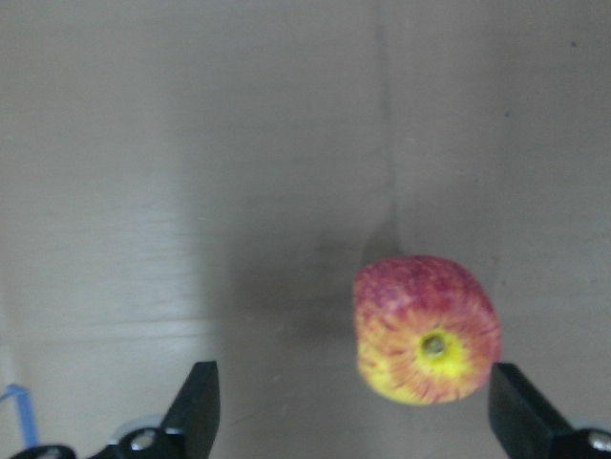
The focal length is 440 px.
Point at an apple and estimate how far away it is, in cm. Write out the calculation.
Location: (427, 325)
Endpoints: (421, 255), (433, 403)
Apparent size = sqrt((433 - 421)^2 + (403 - 255)^2) = 148 px
Physical size ≈ 6.3 cm
Distance = focal length * physical size / apparent size = 440 * 6.3 / 148 = 18.7 cm
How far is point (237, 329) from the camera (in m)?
0.249
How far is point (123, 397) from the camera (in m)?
0.257
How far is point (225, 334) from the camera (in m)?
0.249
